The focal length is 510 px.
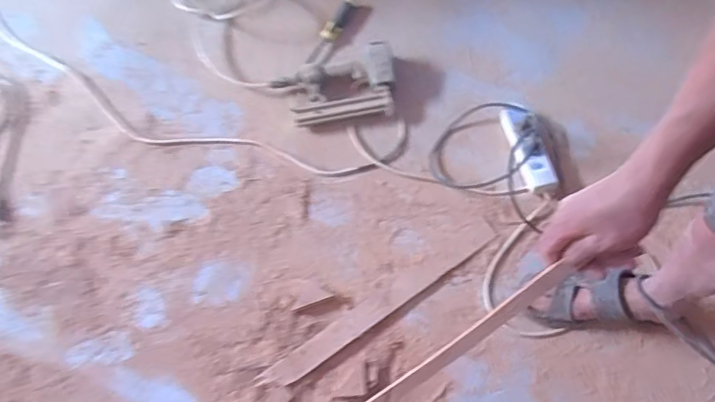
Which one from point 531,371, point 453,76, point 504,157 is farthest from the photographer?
point 453,76

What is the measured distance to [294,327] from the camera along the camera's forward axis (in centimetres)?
95.2

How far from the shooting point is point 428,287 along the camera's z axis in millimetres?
973

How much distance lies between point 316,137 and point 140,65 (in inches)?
17.73

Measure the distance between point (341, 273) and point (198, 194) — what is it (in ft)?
1.13

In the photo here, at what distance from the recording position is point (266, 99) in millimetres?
1132

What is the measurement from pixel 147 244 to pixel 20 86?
52.0 centimetres

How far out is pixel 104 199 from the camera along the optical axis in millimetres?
1061

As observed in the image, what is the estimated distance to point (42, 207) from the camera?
1059 mm

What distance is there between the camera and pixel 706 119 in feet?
1.38

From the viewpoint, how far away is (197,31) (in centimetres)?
120.7

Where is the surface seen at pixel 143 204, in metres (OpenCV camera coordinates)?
(-0.441, 0.007, 1.061)

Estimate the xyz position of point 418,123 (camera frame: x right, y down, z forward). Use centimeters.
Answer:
(13.4, -17.1, 112.9)

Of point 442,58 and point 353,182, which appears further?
point 442,58

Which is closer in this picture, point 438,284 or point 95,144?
point 438,284

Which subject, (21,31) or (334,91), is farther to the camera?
(21,31)

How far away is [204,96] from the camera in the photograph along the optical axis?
115.4 centimetres

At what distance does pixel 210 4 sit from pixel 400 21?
460 millimetres

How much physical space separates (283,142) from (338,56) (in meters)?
0.24

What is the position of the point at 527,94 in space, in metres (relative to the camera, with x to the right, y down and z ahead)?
(0.384, -0.240, 1.156)

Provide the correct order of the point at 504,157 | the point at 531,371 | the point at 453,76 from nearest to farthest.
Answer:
the point at 531,371 → the point at 504,157 → the point at 453,76

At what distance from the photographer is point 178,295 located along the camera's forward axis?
98.6cm

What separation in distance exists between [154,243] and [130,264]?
5.8 cm
